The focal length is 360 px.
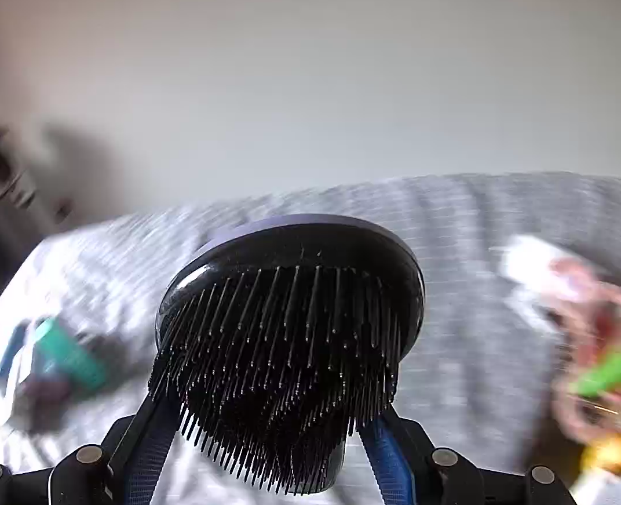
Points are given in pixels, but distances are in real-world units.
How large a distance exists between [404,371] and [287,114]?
0.943m

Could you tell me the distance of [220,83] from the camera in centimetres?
104.1

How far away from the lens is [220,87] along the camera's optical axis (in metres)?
1.051

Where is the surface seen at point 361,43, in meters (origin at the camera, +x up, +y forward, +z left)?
(0.623, 0.928, -0.169)

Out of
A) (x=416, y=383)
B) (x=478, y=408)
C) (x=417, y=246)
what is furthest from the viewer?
(x=417, y=246)

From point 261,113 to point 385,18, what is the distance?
50.7cm

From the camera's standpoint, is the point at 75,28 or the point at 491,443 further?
the point at 75,28

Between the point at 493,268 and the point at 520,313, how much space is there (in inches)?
3.07

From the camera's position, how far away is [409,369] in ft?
1.196

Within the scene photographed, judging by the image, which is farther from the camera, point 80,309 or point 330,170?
point 330,170

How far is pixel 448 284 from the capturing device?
0.438 m

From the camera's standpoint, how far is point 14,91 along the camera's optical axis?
103.0cm

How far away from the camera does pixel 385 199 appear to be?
0.595 metres

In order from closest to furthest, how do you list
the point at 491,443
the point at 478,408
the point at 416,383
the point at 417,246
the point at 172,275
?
the point at 491,443 → the point at 478,408 → the point at 416,383 → the point at 417,246 → the point at 172,275

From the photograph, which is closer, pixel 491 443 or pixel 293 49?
pixel 491 443

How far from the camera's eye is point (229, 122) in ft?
3.702

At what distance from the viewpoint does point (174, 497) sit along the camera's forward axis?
0.289 metres

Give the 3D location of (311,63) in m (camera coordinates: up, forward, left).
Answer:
(0.576, 0.984, -0.020)

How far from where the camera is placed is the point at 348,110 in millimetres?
1068

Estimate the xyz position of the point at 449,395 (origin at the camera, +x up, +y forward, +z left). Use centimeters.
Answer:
(-14.2, 33.0, -14.8)

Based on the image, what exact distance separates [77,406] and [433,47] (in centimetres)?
120.5

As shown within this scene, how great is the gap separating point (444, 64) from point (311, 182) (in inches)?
24.19

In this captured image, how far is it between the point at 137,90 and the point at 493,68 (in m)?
1.178
